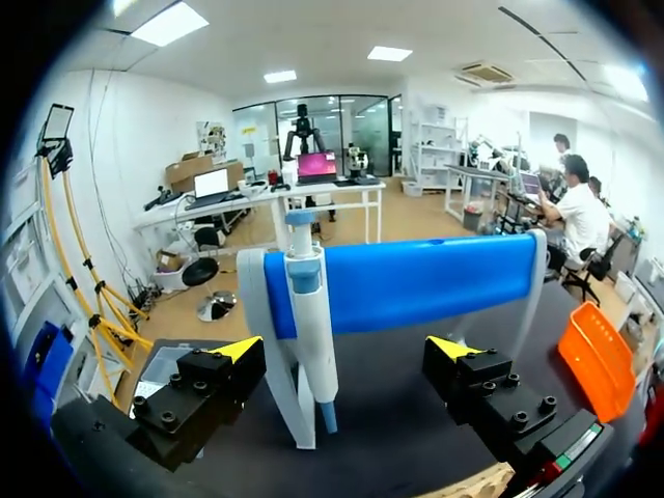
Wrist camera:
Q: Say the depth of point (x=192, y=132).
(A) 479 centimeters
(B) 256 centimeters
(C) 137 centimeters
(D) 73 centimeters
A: B
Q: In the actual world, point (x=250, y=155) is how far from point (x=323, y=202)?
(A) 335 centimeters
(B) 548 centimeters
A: A
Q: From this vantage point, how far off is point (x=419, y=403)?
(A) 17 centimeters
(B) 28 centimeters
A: B
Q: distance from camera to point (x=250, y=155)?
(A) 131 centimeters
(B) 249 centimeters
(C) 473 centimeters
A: C
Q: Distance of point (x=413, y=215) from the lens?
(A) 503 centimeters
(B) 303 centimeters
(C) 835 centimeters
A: B
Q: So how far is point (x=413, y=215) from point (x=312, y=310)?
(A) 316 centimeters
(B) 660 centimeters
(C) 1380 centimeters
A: A
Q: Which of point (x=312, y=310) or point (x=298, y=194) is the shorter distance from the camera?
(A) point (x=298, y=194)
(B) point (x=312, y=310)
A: B
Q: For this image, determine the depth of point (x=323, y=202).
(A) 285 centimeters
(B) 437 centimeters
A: A
